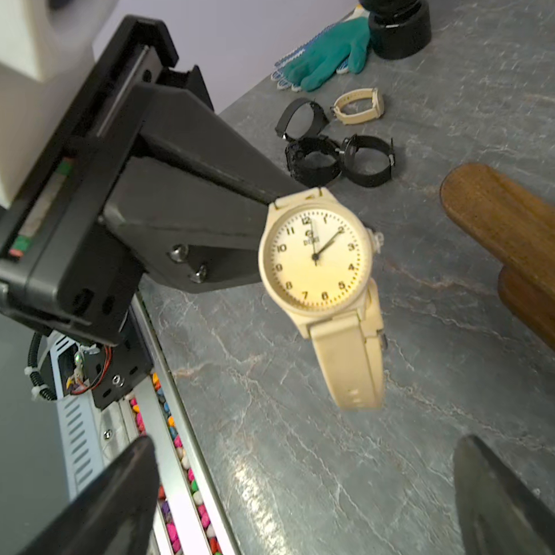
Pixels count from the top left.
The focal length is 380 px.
Give me the fingertip distance to the cream watch near (319, 248). Measure in mm.

The cream watch near (319, 248) is 50 mm away.

how far sideways is the strap near (358, 143) from the tool tip
Measure in mm.

Around 67 mm to the right.

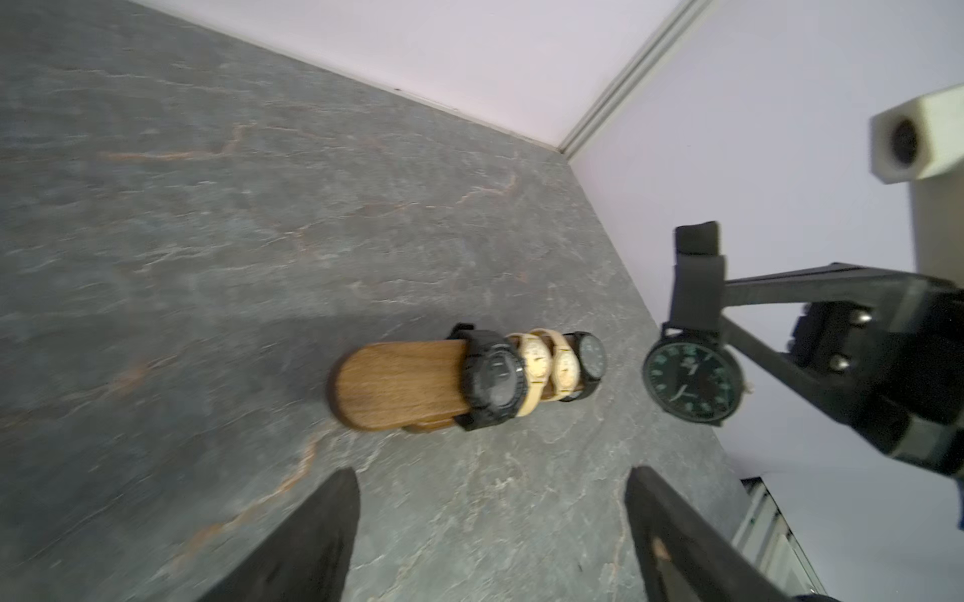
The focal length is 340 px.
Give me the fingertip distance to the black watch near (493, 366). Measure in mm.

The black watch near (493, 366) is 143 mm away.

